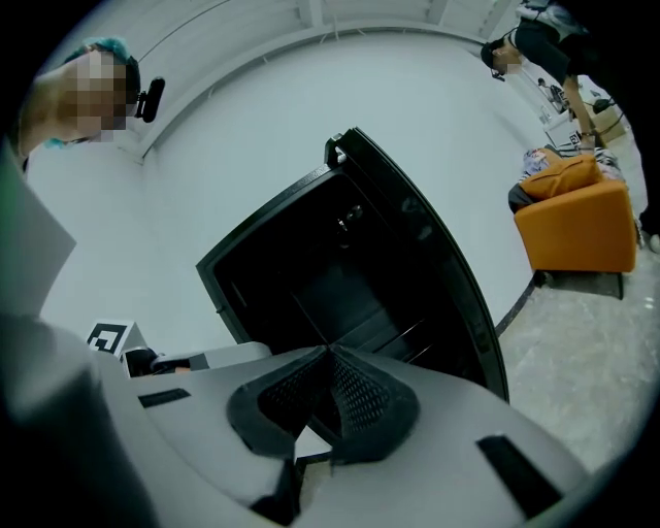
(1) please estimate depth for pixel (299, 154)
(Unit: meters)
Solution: 0.654 m, roughly.
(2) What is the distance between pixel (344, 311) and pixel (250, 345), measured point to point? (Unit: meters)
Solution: I'd say 0.447 m.
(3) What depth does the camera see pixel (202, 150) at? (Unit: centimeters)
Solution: About 69.9 cm from the camera.
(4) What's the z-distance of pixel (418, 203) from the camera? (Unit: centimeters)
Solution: Estimated at 19.3 cm.
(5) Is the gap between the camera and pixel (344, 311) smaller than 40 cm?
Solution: No
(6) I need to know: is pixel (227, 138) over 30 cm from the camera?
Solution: Yes
